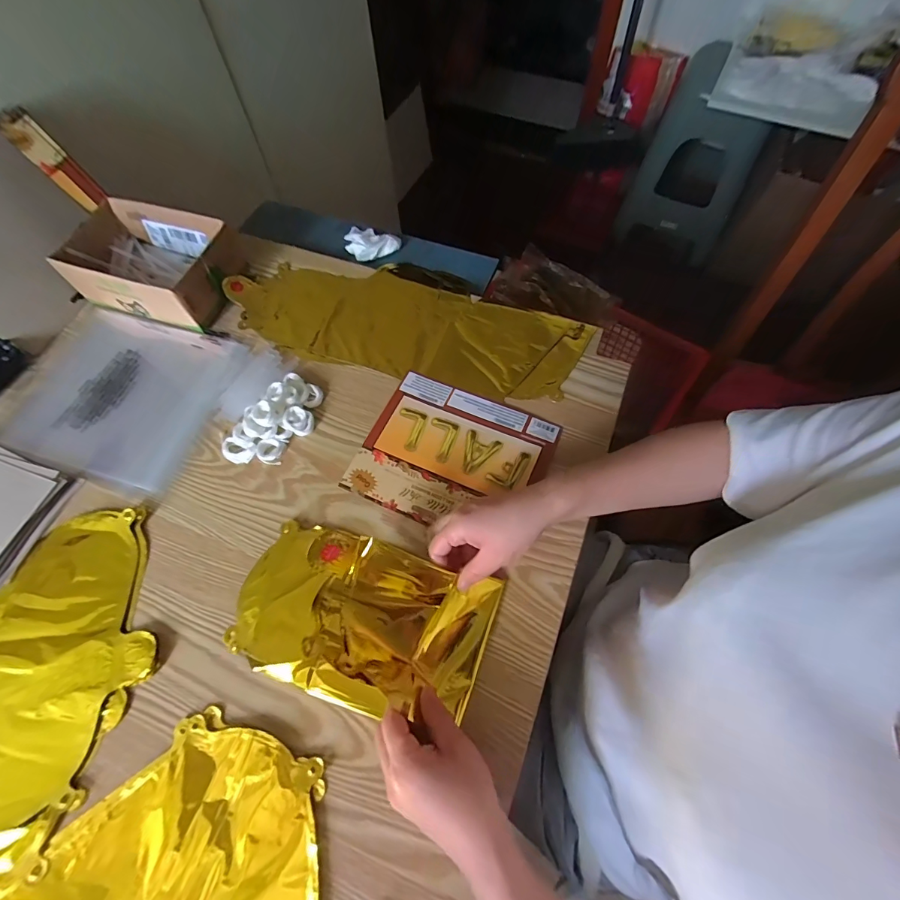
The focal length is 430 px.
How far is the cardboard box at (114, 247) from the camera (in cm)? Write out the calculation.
Edges: (49, 255), (226, 304)
True size ≈ 23.6 cm
Apparent size = √((226 − 49)² + (304 − 255)²) = 184 px
Distance = focal length × true size / apparent size = 430 × 23.6 / 184 = 55.2 cm
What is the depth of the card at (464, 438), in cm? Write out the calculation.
Edges: (383, 410), (543, 476)
True size ≈ 18.6 cm
Apparent size = √((543 − 383)² + (476 − 410)²) = 173 px
Distance = focal length × true size / apparent size = 430 × 18.6 / 173 = 46.2 cm
